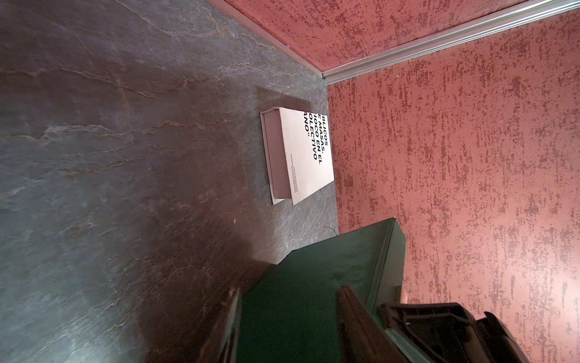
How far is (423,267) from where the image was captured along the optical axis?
0.641 meters

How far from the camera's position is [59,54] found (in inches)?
5.99

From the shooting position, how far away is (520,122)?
0.490 metres

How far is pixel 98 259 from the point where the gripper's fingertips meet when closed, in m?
0.172

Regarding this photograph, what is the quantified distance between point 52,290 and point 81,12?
0.201 meters

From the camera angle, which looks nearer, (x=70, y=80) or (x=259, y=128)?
(x=70, y=80)

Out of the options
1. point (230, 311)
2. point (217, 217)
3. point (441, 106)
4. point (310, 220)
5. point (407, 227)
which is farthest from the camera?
point (407, 227)

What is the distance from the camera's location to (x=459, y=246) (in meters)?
0.585

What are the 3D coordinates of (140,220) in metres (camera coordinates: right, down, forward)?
(-0.140, 0.036, 0.194)

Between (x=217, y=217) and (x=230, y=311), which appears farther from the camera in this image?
(x=217, y=217)

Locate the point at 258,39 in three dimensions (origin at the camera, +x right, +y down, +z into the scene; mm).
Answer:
(-52, -233, 358)

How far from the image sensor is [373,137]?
2.161ft

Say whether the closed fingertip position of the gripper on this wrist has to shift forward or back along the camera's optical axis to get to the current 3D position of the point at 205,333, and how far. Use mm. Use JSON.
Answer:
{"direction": "back", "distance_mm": 27}

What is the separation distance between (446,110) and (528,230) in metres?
0.343

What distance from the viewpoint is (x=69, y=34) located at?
0.157 metres

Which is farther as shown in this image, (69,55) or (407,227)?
(407,227)

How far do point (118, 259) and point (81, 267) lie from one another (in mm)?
24

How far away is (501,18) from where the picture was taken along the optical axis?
463 mm

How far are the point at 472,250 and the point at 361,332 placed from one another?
0.723 metres

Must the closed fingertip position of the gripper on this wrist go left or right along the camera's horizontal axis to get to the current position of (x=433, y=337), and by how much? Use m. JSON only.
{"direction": "right", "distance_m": 0.102}

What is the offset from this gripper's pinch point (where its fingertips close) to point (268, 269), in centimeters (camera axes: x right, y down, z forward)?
(-3.4, 9.7, 26.2)

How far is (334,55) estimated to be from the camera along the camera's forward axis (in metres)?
0.573

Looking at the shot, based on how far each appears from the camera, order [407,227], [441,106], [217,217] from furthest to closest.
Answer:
[407,227]
[441,106]
[217,217]

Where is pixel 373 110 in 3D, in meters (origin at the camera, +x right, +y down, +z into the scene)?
(0.273, -0.207, 0.646)

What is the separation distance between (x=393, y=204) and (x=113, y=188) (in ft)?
2.268

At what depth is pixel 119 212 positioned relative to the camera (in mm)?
180

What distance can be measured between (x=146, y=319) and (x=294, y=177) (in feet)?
0.847
